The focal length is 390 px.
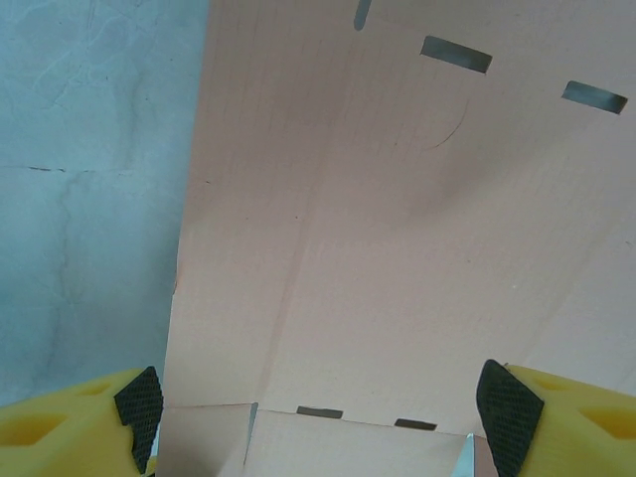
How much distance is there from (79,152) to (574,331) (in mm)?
214

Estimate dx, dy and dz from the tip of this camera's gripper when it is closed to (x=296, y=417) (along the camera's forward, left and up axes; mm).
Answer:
(77, 9, -43)

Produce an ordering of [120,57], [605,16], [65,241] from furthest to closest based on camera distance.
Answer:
[65,241] > [120,57] > [605,16]

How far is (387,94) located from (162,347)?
16.1 cm

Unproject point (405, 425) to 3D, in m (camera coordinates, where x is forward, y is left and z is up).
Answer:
(0.176, -0.042, -0.084)

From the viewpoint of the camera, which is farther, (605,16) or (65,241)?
(65,241)

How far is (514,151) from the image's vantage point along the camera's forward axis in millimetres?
125

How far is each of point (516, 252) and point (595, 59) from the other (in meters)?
0.065

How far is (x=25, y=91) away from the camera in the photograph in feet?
0.511

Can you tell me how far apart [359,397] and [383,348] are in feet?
0.090

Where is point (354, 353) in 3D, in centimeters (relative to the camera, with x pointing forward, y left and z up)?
(15.7, -1.6, -4.6)

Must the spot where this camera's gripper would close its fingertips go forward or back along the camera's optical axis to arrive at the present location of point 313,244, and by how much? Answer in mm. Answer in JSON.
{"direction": "forward", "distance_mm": 42}

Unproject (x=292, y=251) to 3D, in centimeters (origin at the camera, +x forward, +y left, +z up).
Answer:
(13.5, 0.7, -0.4)

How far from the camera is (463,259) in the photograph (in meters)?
0.141

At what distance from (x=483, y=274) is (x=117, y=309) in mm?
168

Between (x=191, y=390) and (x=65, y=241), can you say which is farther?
(x=65, y=241)

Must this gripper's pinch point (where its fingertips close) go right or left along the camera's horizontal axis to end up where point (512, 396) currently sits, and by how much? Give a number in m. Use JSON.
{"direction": "right", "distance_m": 0.038}

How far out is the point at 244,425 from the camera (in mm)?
169

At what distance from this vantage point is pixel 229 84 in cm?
11.1

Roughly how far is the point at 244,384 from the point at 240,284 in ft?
0.156

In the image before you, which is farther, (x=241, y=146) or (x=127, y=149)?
(x=127, y=149)

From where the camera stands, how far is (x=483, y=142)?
124 mm

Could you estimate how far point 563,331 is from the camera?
0.153 metres

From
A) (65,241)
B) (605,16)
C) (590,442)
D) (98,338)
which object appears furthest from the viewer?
(98,338)

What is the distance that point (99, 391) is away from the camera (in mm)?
78

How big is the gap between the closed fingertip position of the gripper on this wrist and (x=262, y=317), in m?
0.057

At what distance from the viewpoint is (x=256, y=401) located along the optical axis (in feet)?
0.538
